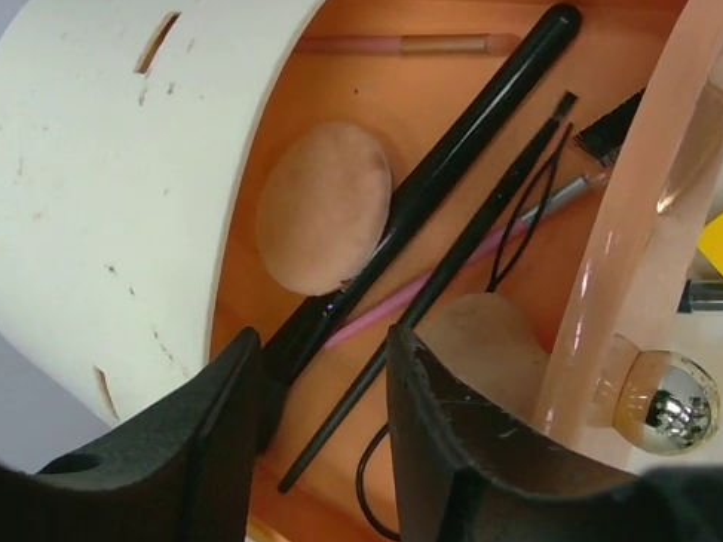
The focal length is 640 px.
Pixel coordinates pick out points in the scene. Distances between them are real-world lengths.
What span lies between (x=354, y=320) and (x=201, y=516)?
14.5cm

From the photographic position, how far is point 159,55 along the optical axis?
0.609 ft

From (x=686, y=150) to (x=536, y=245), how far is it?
0.064 meters

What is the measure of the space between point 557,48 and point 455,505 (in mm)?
140

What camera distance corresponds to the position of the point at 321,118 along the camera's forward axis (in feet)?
0.743

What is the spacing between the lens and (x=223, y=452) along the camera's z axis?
0.092 meters

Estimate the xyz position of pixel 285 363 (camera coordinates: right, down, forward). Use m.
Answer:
(-0.028, 0.033, 0.230)

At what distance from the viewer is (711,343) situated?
32.3cm

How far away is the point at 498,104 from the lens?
7.23 inches

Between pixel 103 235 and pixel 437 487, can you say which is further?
pixel 103 235

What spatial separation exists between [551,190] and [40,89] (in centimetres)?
17.6

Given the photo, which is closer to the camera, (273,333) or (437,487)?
(437,487)

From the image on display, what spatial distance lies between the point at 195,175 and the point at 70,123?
0.070 m

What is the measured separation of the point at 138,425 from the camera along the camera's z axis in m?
0.088

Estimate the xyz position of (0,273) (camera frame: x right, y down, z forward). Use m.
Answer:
(-0.140, 0.001, 0.240)

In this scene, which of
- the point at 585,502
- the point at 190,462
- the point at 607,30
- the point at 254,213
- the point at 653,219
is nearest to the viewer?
the point at 585,502

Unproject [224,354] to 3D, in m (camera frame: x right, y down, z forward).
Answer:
(-0.027, 0.016, 0.123)

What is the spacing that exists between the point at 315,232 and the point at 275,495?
96 mm

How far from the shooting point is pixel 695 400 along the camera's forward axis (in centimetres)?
14.0

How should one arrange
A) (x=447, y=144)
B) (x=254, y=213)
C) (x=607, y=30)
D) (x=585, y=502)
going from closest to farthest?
(x=585, y=502) → (x=607, y=30) → (x=447, y=144) → (x=254, y=213)

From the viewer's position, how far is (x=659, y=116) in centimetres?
11.6

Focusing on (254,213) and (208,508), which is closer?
(208,508)

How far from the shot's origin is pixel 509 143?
0.189 meters
